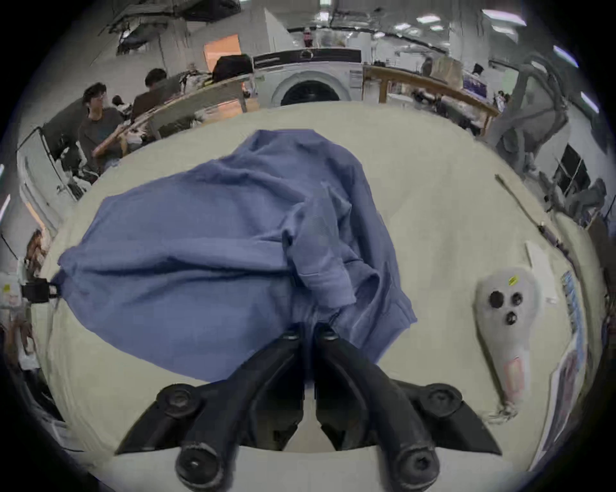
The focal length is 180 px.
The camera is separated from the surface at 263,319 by 11.5cm.
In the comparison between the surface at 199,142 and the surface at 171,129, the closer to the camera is the surface at 199,142.
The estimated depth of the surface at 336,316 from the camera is 10.9cm.
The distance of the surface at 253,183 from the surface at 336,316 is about 14.8cm.
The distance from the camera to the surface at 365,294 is 11.4cm.
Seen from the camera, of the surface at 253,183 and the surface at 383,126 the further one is the surface at 383,126.
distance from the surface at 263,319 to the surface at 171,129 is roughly 179.0cm
